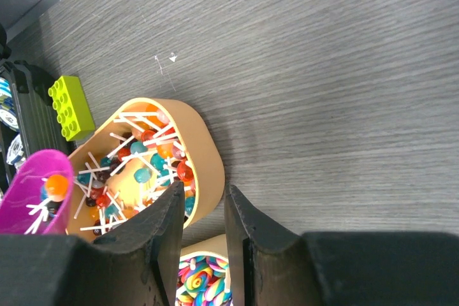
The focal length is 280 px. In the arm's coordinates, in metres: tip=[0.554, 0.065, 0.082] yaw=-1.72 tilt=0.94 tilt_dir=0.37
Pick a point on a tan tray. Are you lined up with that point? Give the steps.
Tan tray: pixel (190, 127)
Where the gripper would land if it went straight down: (253, 173)
Offset right in the image ≈ -0.032 m
Offset up in the image ≈ 0.033 m
Image right, in the arm's axes = (cos(yaw), sin(yaw)) = (cos(-1.72), sin(-1.72)) = (-0.149, -0.989)
Image up, in the arm's axes = (-sin(yaw), cos(yaw)) = (0.989, -0.149)
Move = offset right * image right + offset up * image up = -0.032 * (-0.149, -0.989) + 0.033 * (0.989, -0.149) = (0.037, 0.027) m
New position = tip + move = (0.554, 0.065) + (0.037, 0.027) = (0.591, 0.092) m
Length of the move = sqrt(0.037^2 + 0.027^2) = 0.046 m
Lined up (within 0.02 m)? 0.046 >= 0.02, so no
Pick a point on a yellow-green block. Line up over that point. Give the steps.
Yellow-green block: pixel (70, 105)
Where the gripper would land if it went straight down: (253, 173)
Offset right in the image ≈ -0.202 m
Offset up in the image ≈ 0.057 m
Image right, in the arm's axes = (cos(yaw), sin(yaw)) = (cos(-1.72), sin(-1.72)) = (-0.149, -0.989)
Image up, in the arm's axes = (-sin(yaw), cos(yaw)) = (0.989, -0.149)
Move = offset right * image right + offset up * image up = -0.202 * (-0.149, -0.989) + 0.057 * (0.989, -0.149) = (0.086, 0.191) m
New position = tip + move = (0.554, 0.065) + (0.086, 0.191) = (0.640, 0.256) m
Length of the move = sqrt(0.086^2 + 0.191^2) = 0.209 m
Lined up before moving (within 0.02 m)? 0.209 >= 0.02, so no
